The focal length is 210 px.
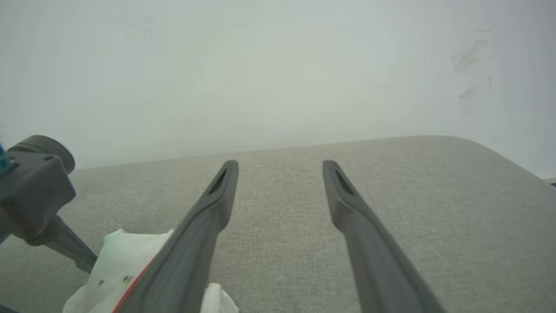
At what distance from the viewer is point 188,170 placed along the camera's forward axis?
1.259 feet

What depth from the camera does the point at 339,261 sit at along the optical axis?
0.642ft

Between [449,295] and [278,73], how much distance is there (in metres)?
0.484

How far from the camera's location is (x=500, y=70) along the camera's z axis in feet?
1.565

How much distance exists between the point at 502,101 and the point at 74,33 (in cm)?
107.4

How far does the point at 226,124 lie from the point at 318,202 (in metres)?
0.393

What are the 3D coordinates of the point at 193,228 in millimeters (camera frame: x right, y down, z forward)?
(-28, 25, 72)

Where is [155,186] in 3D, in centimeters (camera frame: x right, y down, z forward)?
(-19.8, 5.2, 34.4)

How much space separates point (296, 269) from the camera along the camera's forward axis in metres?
0.193

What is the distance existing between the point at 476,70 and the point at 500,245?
48.8 centimetres

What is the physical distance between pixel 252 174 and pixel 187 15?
394mm

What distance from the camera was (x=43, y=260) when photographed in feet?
0.759

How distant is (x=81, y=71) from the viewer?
20.74 inches

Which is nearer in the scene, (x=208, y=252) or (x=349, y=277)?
(x=208, y=252)

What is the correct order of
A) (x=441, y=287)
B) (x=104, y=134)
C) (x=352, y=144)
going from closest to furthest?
(x=441, y=287) → (x=352, y=144) → (x=104, y=134)

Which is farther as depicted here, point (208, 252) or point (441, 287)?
point (441, 287)

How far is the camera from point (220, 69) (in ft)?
1.678

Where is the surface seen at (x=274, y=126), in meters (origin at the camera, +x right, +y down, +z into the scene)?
(-0.005, -0.076, 0.573)

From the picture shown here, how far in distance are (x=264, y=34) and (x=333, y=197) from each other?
483 millimetres

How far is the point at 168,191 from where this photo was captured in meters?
0.323

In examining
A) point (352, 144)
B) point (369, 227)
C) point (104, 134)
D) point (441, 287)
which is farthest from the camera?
point (104, 134)

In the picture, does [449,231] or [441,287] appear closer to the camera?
[441,287]

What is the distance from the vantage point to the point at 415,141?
0.389m
